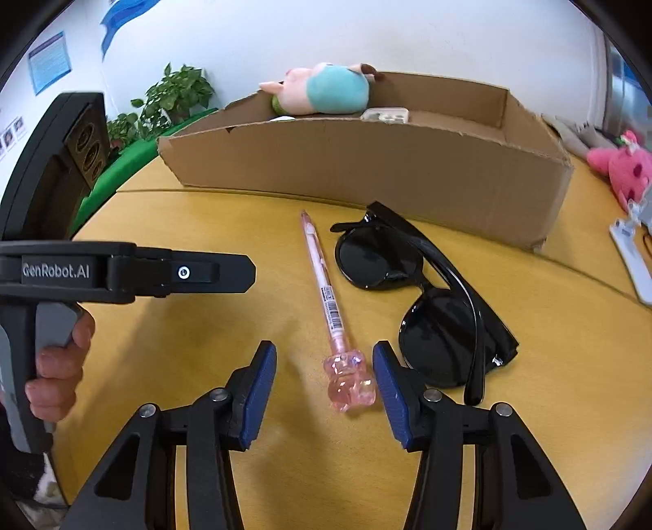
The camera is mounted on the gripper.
Depth reading at the phone case @ (385, 115), in mm? 354 mm
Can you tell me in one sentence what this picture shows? A hand-held gripper reaches over a yellow wooden table holding a pink pen and black sunglasses, with a cardboard box behind them.
The sunglasses @ (424, 302) or the desk @ (171, 334): which one is nearer the camera? the sunglasses
So how far is the sunglasses @ (424, 302) from the desk @ (171, 334), in mm? 176 mm
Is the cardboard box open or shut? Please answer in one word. Open
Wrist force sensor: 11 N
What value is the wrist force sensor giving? The wrist force sensor reads 11 N.
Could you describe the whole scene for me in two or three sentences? A pink pen and a pair of black sunglasses lie on a yellow wooden tabletop, in front of a shallow cardboard box with a plush toy in it. Black gripper jaws with blue tips reach in from the bottom, and a hand is visible at the left. Green plants stand in the background by a white wall, and another pink plush toy sits off to the right.
Find the real distance, not the image one, between the plush @ (326, 92) and the phone case @ (385, 115). I need it in mm. 109 mm
